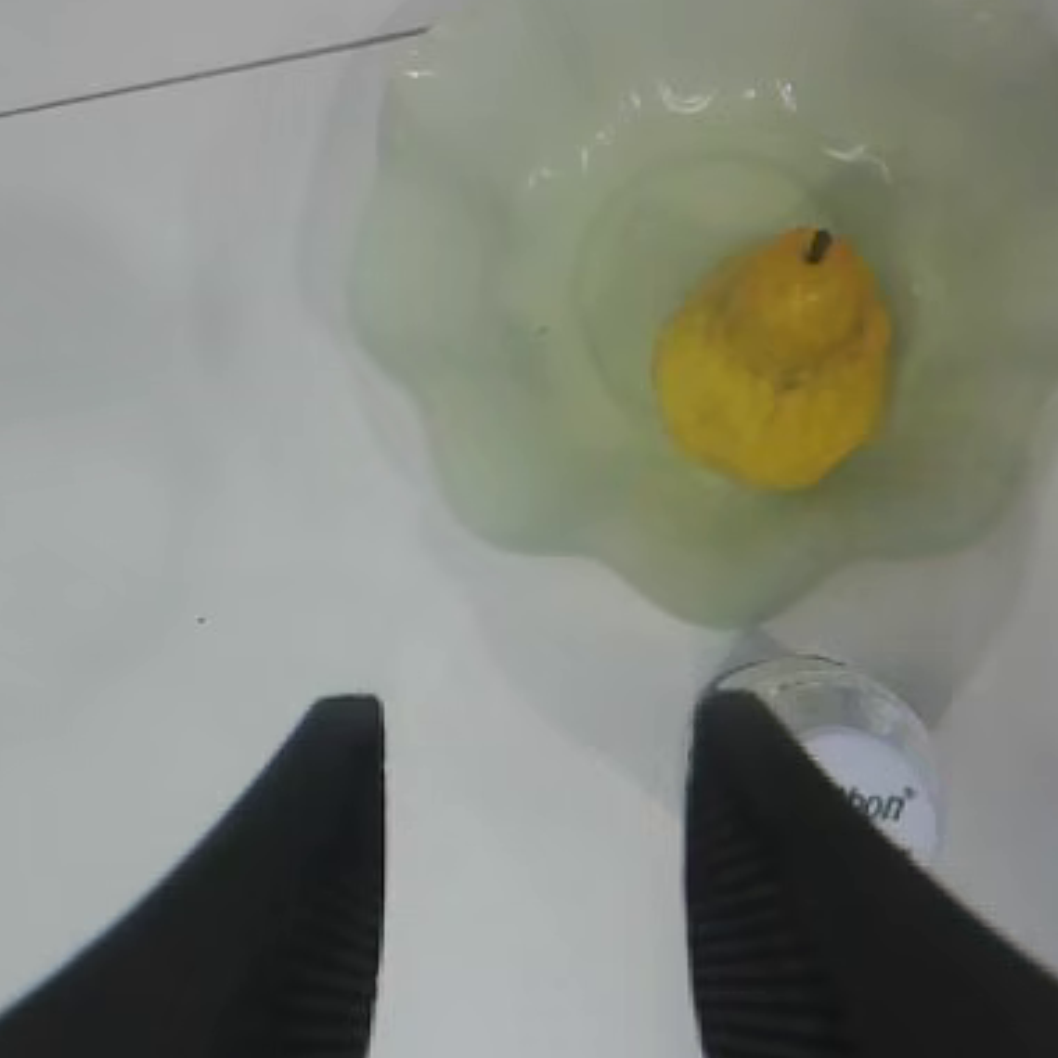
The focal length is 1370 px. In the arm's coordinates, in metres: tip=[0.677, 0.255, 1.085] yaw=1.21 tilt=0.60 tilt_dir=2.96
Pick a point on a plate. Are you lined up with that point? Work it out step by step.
Plate: pixel (449, 260)
Spot straight below the gripper: (637, 760)
Gap right in the picture ≈ -0.056 m
Gap up in the picture ≈ 0.152 m
Picture right, in the arm's axes = (cos(yaw), sin(yaw)) = (cos(1.21), sin(1.21)) = (0.353, 0.936)
Picture up, in the arm's axes = (-sin(yaw), cos(yaw)) = (-0.936, 0.353)
Move = gap right × picture right + gap up × picture up = -0.056 × (0.353, 0.936) + 0.152 × (-0.936, 0.353) = (-0.162, 0.001) m
New position = tip + move = (0.677, 0.255) + (-0.162, 0.001) = (0.515, 0.256) m
Distance to move = √((-0.162)² + 0.001²) = 0.162 m
Lined up (within 0.02 m)? 0.162 ≥ 0.02, so no
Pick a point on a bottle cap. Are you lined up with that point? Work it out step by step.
Bottle cap: pixel (864, 761)
Spot straight below the gripper: (637, 760)
Gap right in the picture ≈ 0.045 m
Gap up in the picture ≈ 0.003 m
Picture right, in the arm's axes = (cos(yaw), sin(yaw)) = (cos(1.21), sin(1.21)) = (0.353, 0.936)
Picture up, in the arm's axes = (-sin(yaw), cos(yaw)) = (-0.936, 0.353)
Move = gap right × picture right + gap up × picture up = 0.045 × (0.353, 0.936) + 0.003 × (-0.936, 0.353) = (0.013, 0.043) m
New position = tip + move = (0.677, 0.255) + (0.013, 0.043) = (0.690, 0.298) m
Distance to move = √(0.013² + 0.043²) = 0.045 m
Lined up (within 0.02 m)? 0.045 ≥ 0.02, so no
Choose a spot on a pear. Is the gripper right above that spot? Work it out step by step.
Pear: pixel (772, 363)
Spot straight below the gripper: (637, 760)
Gap right in the picture ≈ 0.039 m
Gap up in the picture ≈ 0.106 m
Picture right, in the arm's axes = (cos(yaw), sin(yaw)) = (cos(1.21), sin(1.21)) = (0.353, 0.936)
Picture up, in the arm's axes = (-sin(yaw), cos(yaw)) = (-0.936, 0.353)
Move = gap right × picture right + gap up × picture up = 0.039 × (0.353, 0.936) + 0.106 × (-0.936, 0.353) = (-0.085, 0.074) m
New position = tip + move = (0.677, 0.255) + (-0.085, 0.074) = (0.592, 0.329) m
Distance to move = √((-0.085)² + 0.074²) = 0.113 m
Lined up (within 0.02 m)? 0.113 ≥ 0.02, so no
